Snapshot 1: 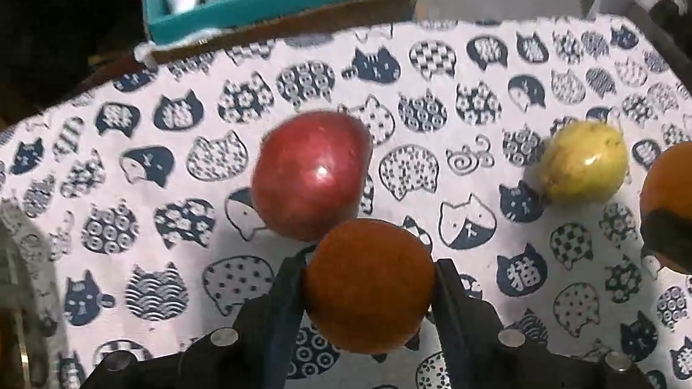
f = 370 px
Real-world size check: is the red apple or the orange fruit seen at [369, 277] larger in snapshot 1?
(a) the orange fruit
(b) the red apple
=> (b)
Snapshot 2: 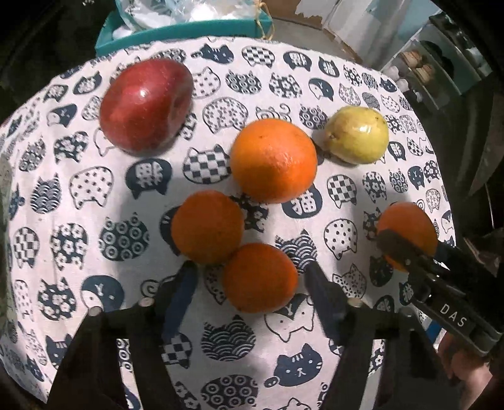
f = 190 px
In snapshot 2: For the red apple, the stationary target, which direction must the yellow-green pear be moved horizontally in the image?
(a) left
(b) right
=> (a)
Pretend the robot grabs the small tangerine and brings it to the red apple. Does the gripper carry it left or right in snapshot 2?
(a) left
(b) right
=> (a)
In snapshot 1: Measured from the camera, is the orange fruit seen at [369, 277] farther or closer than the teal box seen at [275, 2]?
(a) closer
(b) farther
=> (a)
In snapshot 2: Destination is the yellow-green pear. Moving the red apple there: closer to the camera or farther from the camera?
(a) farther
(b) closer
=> (a)
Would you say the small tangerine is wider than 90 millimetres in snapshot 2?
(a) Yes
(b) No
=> (b)
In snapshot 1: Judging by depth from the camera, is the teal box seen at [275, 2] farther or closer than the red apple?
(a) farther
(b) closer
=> (a)
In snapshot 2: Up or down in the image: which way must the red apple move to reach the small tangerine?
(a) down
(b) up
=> (a)
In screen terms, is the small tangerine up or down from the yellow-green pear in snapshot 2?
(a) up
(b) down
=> (b)
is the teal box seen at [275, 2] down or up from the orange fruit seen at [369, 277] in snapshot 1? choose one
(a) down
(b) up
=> (b)
